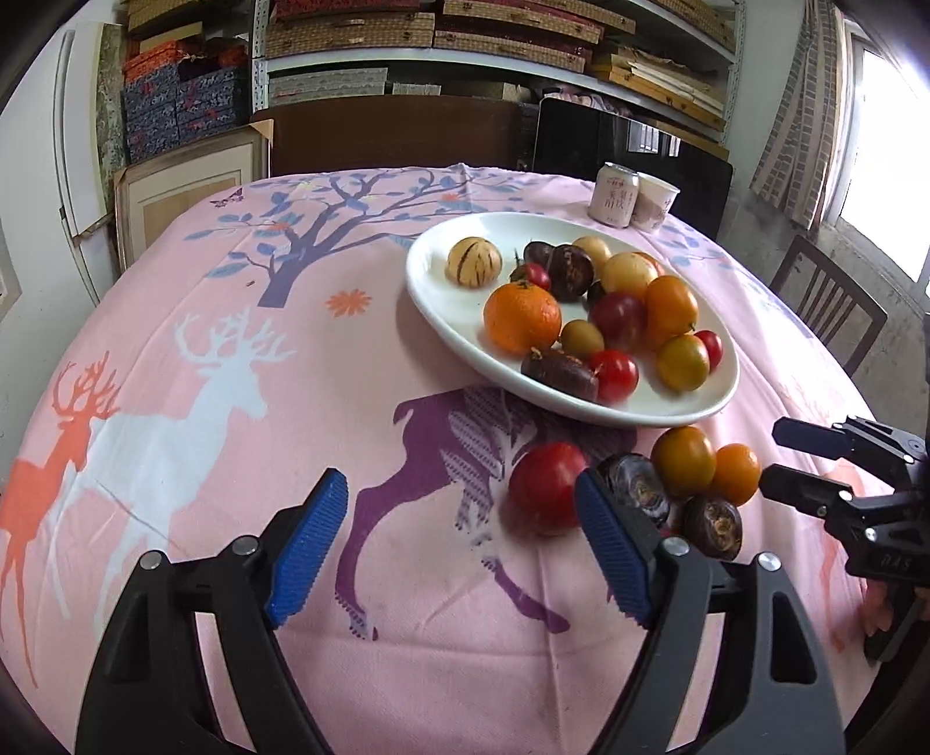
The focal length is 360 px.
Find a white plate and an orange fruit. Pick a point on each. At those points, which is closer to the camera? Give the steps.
White plate: pixel (430, 250), depth ≈ 25.8 cm
Orange fruit: pixel (521, 313), depth ≈ 19.0 cm
Depths: 19.0 < 25.8
Answer: orange fruit
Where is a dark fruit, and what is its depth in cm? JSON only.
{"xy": [634, 483], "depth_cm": 14.3}
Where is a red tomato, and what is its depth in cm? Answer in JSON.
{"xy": [544, 478], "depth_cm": 13.1}
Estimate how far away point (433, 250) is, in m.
0.259
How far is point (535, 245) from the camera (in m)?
0.278
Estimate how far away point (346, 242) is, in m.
0.318
